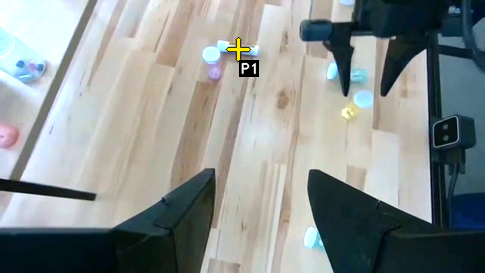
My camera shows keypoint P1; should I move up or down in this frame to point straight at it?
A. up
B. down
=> A
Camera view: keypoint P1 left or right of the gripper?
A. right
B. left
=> B
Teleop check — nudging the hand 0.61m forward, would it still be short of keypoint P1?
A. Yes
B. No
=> B
